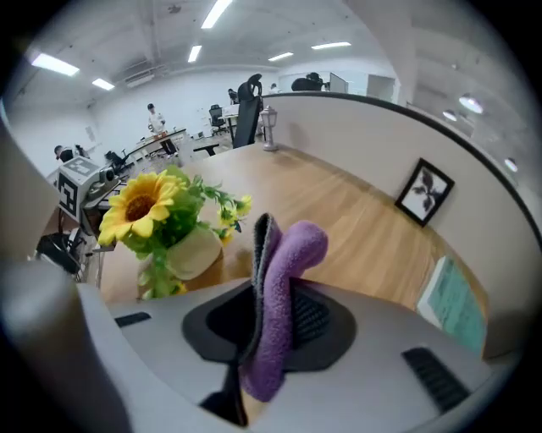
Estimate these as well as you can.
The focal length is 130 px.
Measured in 3D, the distance from the spot at (289,161) to the spot at (375,230) is 37.2 centimeters.
Looking through the camera, the spot at (344,112) is about 30.8 centimeters away.
The Euclidean distance from the spot at (337,200) to the spot at (294,117) measures 42.2 centimeters.
